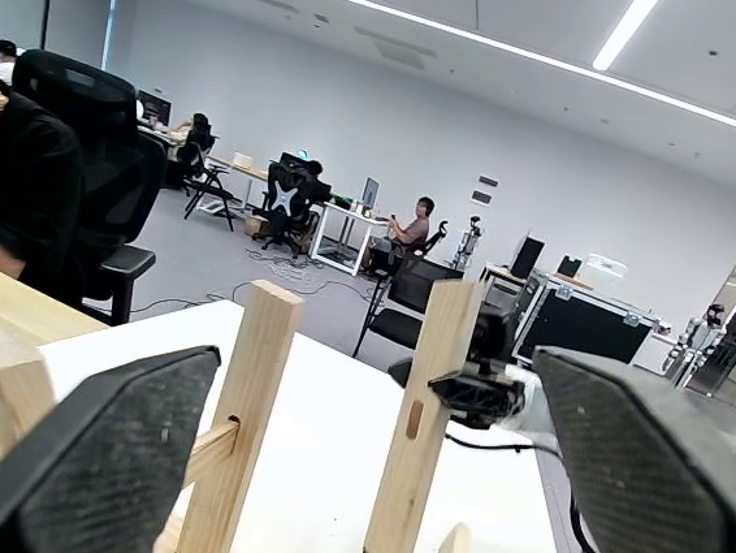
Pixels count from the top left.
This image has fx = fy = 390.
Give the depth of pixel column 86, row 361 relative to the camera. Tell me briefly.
Around 0.504 m.

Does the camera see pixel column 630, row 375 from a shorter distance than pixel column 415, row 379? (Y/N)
Y

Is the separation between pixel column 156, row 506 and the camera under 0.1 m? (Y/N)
Y

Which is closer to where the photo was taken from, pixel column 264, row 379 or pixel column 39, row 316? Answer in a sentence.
The closer one is pixel column 264, row 379.

